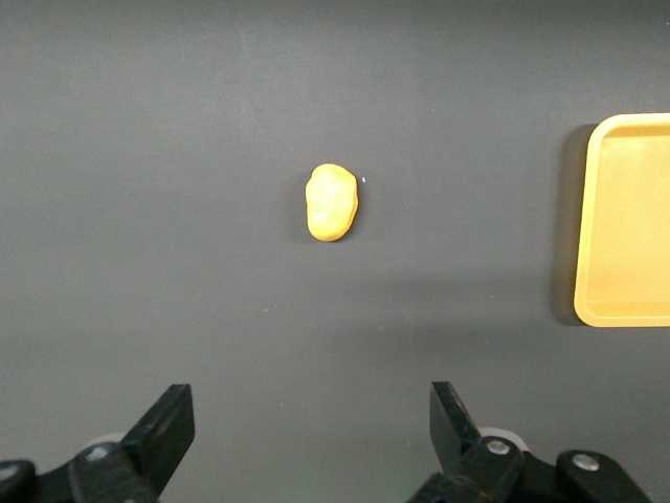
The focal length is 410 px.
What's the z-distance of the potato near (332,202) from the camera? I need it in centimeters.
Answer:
47.4cm
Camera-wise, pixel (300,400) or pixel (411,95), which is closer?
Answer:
pixel (411,95)
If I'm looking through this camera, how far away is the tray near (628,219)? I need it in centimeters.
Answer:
51.6cm
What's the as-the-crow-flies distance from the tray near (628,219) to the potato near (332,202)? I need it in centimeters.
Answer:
38.2cm
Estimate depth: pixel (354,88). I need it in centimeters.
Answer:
49.9cm
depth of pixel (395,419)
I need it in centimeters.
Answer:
58.1cm
